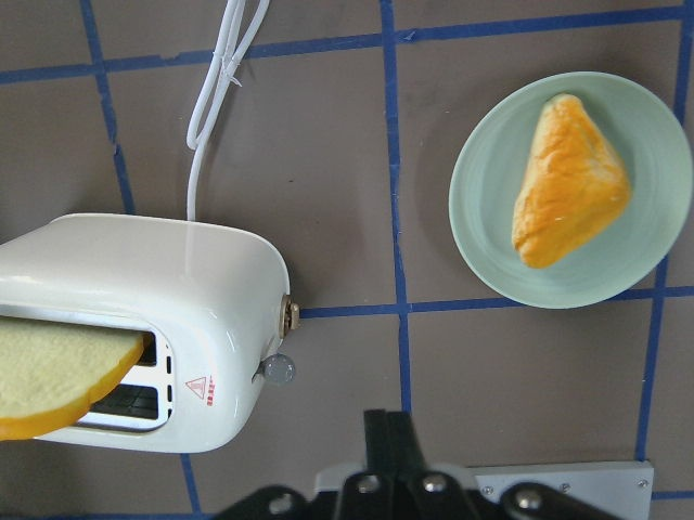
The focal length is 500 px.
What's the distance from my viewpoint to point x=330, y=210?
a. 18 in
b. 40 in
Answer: a
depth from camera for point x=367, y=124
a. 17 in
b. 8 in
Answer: a
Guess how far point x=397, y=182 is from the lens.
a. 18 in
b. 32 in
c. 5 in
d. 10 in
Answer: a
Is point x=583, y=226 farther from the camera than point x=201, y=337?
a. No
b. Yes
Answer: b
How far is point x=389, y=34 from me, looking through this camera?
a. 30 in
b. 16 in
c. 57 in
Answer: b
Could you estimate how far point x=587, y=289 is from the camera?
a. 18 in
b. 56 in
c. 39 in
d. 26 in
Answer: a
